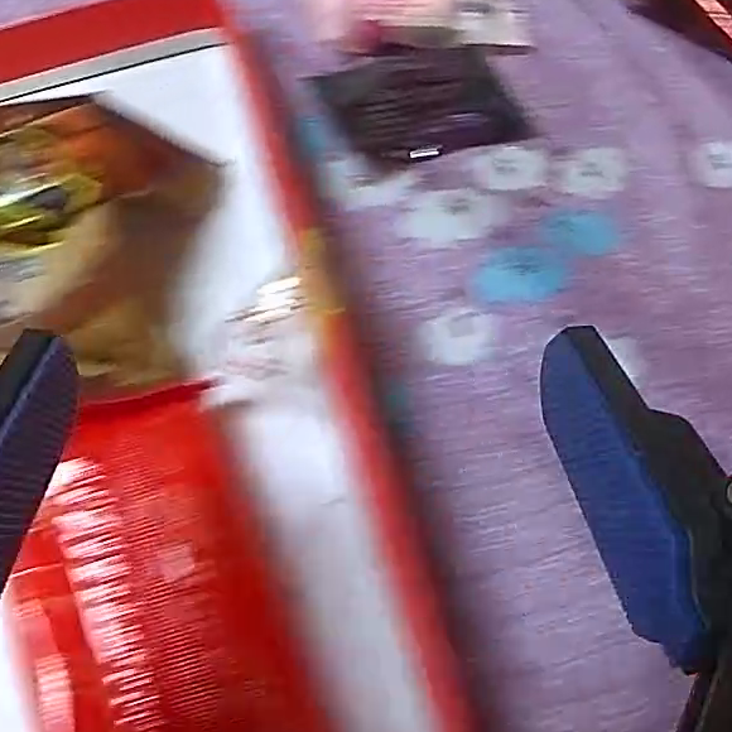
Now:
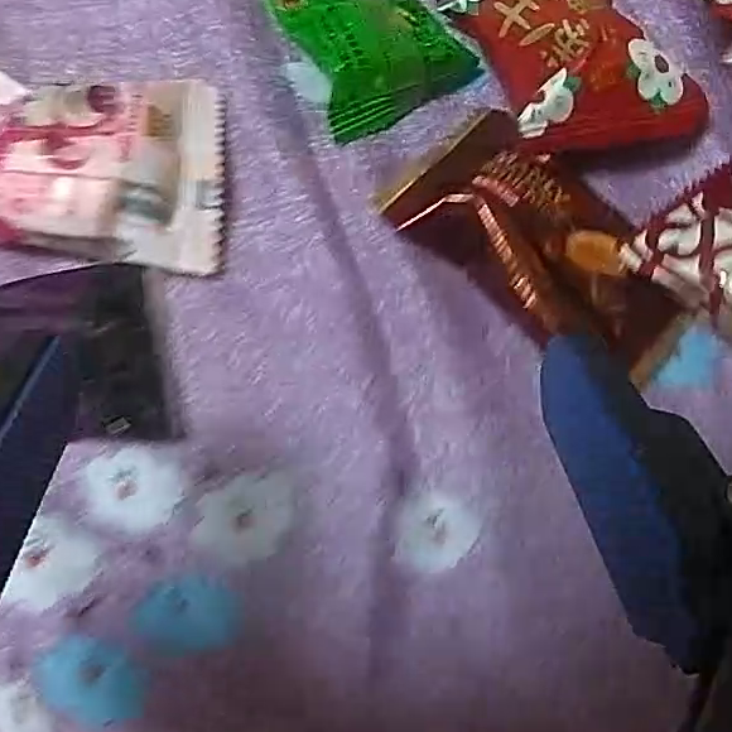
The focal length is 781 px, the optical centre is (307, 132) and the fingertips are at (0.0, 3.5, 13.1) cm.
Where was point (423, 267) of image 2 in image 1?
[659, 32]
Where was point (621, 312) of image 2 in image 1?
out of view
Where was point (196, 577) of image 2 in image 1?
[575, 208]
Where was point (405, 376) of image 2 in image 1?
[669, 84]
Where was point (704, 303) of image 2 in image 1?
out of view
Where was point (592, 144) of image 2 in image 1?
out of view
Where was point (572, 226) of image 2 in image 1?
out of view
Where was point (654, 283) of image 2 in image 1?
out of view
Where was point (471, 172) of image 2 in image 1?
out of view
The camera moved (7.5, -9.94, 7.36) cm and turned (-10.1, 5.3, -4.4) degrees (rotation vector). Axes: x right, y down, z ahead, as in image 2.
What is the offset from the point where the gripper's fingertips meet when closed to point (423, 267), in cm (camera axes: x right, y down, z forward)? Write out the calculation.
In image 1: (659, 32)
Lens distortion: large, but it has little effect on this depth
Without the rotation = (659, 32) rotated by (10.1, -5.3, 4.4) degrees = (598, -81)
Parallax in y = -81 − 267 = -348 px
Pixels from centre = -81 − 132 = -213 px
Depth = (focal length × move down − pixels from centre × move ahead) ÷ parallax = (781 × (-9.94) − (-213) × 7.36) ÷ (-348) = (-7763.14 − (-1567.68)) ÷ (-348) = -6195.46 ÷ (-348) = 17.8 cm
Right of the camera = (x − centre x) × depth ÷ focal length = (423 − 307) × 17.8 ÷ 781 = 2.6 cm
Down from the camera = (y − centre y) × depth ÷ focal length = (267 − 132) × 17.8 ÷ 781 = 3.1 cm
From the fingertips = (right, down, depth) − fingertips = (2.6, 3.1, 17.8) − (0.0, 3.5, 13.1) = (2.6, -0.4, 4.7) cm
Between the fingers? no
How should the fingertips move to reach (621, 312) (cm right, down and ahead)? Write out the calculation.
In image 1: out of view, so can't triangulate
Depth ≈ 15.7 cm
Right of the camera ≈ 6.8 cm
Down from the camera ≈ 3.9 cm
From the fingertips = (right, down, depth) − fingertips = (6.8, 3.9, 15.7) − (0.0, 3.5, 13.1) = (6.8, 0.4, 2.6) cm
Between the fingers? no
